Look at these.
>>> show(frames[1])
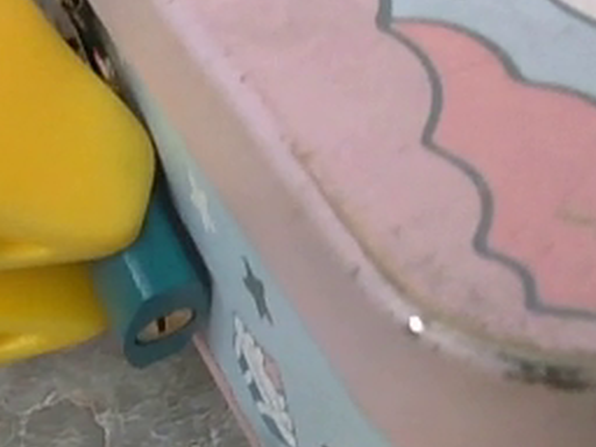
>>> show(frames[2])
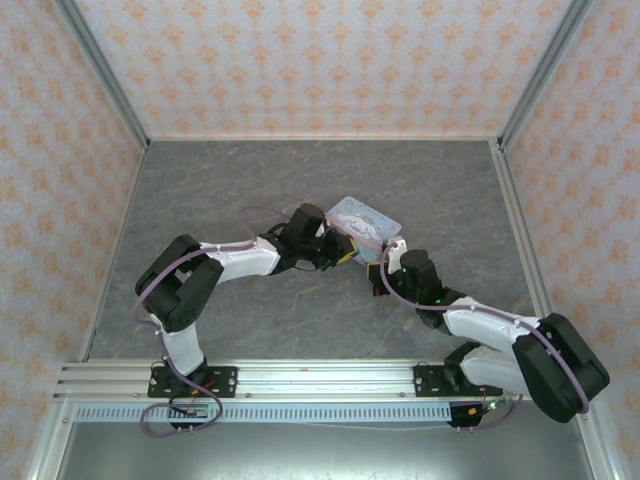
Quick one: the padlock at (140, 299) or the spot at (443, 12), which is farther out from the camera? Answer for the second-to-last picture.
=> padlock at (140, 299)
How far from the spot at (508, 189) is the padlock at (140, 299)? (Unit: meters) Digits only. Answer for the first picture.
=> 0.052
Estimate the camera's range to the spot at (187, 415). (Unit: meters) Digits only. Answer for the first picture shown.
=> 0.184
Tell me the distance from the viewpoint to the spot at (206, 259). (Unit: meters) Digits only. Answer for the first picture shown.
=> 0.108
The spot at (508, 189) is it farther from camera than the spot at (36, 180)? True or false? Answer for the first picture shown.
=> False
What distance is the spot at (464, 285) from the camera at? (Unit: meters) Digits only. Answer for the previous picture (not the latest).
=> 0.061
